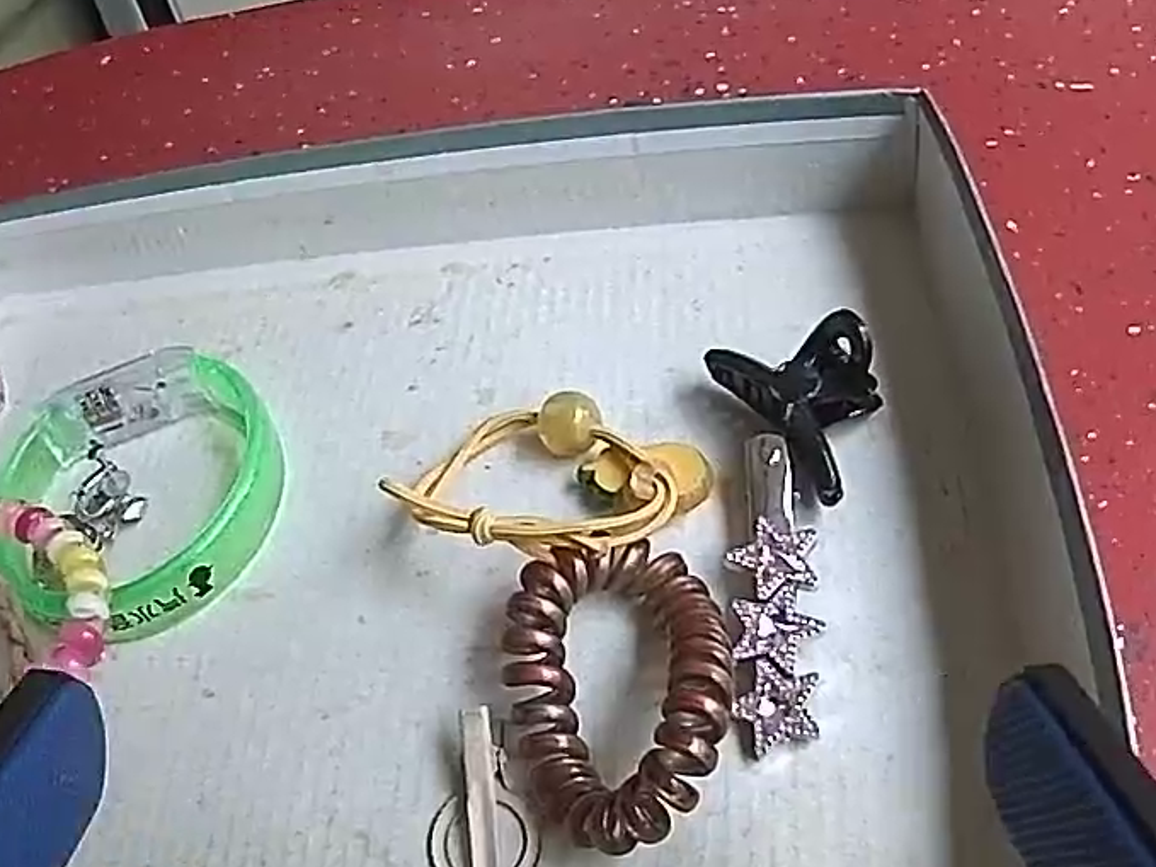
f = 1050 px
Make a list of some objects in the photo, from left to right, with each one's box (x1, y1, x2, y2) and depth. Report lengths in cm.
- yellow hair tie: [380, 390, 713, 555], 19.7 cm
- brown spiral hair tie: [501, 542, 734, 855], 16.4 cm
- black hair claw clip: [705, 308, 882, 506], 20.2 cm
- star hair clip: [725, 433, 824, 760], 16.9 cm

